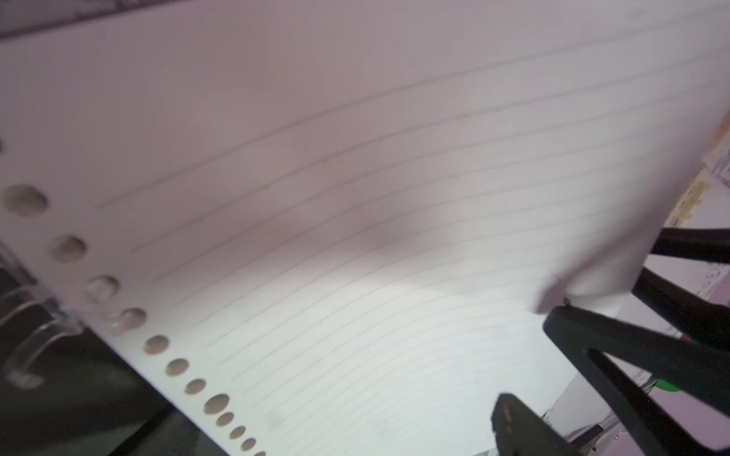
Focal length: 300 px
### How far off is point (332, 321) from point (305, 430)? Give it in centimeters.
Approximately 5.2 centimetres.

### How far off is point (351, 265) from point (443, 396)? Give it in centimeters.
Approximately 10.2 centimetres.

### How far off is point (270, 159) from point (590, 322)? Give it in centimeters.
Approximately 11.5 centimetres.

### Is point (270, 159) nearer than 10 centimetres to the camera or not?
Yes.

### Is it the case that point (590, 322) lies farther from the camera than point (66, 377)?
Yes.

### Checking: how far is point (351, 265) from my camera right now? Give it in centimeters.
Approximately 9.6 centimetres.

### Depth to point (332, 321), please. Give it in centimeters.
Approximately 10.3 centimetres.

